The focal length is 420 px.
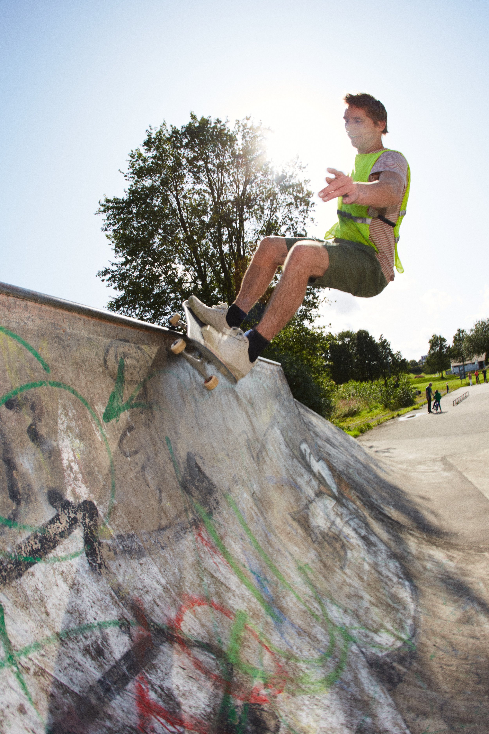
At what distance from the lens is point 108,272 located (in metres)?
19.5

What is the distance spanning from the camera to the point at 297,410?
4258 mm

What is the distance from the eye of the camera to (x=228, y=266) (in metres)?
19.7

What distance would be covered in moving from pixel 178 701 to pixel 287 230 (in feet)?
67.8

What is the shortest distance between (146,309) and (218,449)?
17262 mm

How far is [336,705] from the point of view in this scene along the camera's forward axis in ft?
4.68

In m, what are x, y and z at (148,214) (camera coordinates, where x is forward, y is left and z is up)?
(18.83, 4.33, 6.90)

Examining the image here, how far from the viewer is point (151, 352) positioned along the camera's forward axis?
2.21 m

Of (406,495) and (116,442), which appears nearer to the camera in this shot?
(116,442)

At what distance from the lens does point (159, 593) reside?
4.84ft

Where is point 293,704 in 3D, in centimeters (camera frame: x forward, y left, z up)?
(139, -16, -112)

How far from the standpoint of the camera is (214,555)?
1.80 metres

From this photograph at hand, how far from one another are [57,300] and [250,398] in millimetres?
1781

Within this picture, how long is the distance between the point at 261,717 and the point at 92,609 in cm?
63

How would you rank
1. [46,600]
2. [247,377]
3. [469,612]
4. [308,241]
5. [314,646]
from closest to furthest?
1. [46,600]
2. [314,646]
3. [469,612]
4. [308,241]
5. [247,377]

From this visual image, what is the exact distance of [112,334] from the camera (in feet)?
6.56

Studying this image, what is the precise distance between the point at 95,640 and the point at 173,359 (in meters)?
1.44

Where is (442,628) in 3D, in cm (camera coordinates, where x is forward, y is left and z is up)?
(196, -94, -123)

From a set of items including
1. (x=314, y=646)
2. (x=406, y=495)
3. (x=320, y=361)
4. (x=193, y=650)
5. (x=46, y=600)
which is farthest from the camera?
(x=320, y=361)

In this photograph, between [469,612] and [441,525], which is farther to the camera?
[441,525]

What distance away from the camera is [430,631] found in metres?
1.93

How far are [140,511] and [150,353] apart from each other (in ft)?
2.79
